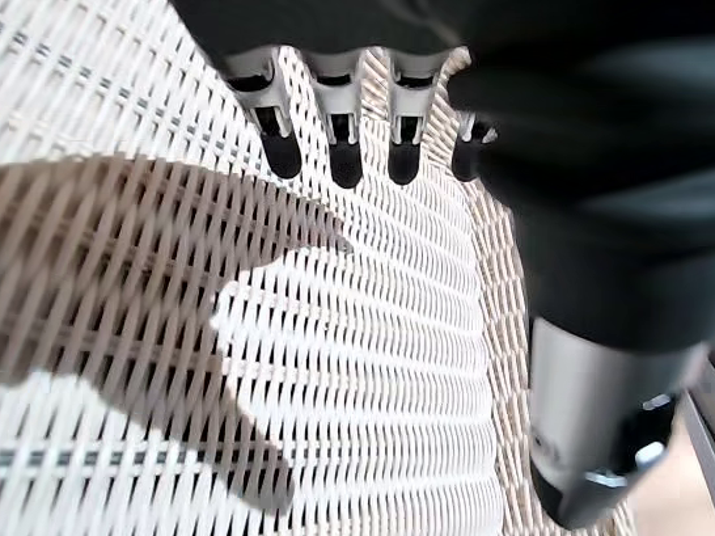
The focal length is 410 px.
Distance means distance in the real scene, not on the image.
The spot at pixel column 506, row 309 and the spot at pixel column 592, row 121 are 24.6 cm apart.
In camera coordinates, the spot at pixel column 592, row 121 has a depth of 4.8 cm.
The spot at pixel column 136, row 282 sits 12.3 cm from the camera.
